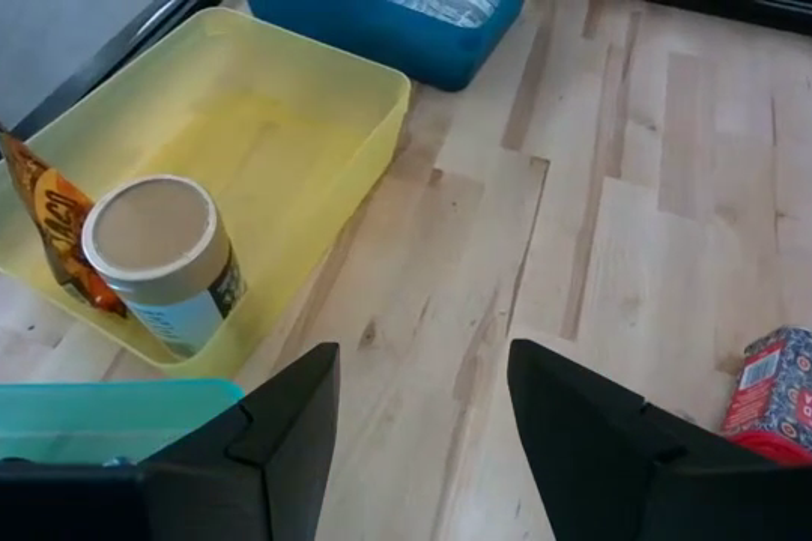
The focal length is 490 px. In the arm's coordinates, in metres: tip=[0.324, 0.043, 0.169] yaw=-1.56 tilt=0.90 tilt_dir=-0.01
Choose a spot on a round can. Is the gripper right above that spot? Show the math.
Round can: at (158, 250)
Spot straight below the gripper: (390, 487)
Offset right in the image ≈ -0.105 m
Offset up in the image ≈ 0.078 m
Image right, in the arm's axes = (cos(yaw), sin(yaw)) = (cos(-1.56), sin(-1.56)) = (0.011, -1.000)
Image up, in the arm's axes = (-sin(yaw), cos(yaw)) = (1.000, 0.011)
Move = offset right × image right + offset up × image up = -0.105 × (0.011, -1.000) + 0.078 × (1.000, 0.011) = (0.077, 0.106) m
Target = tip + move = (0.324, 0.043) + (0.077, 0.106) = (0.401, 0.149) m
Distance to move = √(0.077² + 0.106²) = 0.131 m
Lined up (within 0.02 m)? 0.131 ≥ 0.02, so no
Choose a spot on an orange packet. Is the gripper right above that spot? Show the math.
Orange packet: at (57, 205)
Spot straight below the gripper: (390, 487)
Offset right in the image ≈ -0.182 m
Offset up in the image ≈ 0.126 m
Image right, in the arm's axes = (cos(yaw), sin(yaw)) = (cos(-1.56), sin(-1.56)) = (0.011, -1.000)
Image up, in the arm's axes = (-sin(yaw), cos(yaw)) = (1.000, 0.011)
Move = offset right × image right + offset up × image up = -0.182 × (0.011, -1.000) + 0.126 × (1.000, 0.011) = (0.124, 0.183) m
Target = tip + move = (0.324, 0.043) + (0.124, 0.183) = (0.448, 0.226) m
Distance to move = √(0.124² + 0.183²) = 0.221 m
Lined up (within 0.02 m)? 0.221 ≥ 0.02, so no
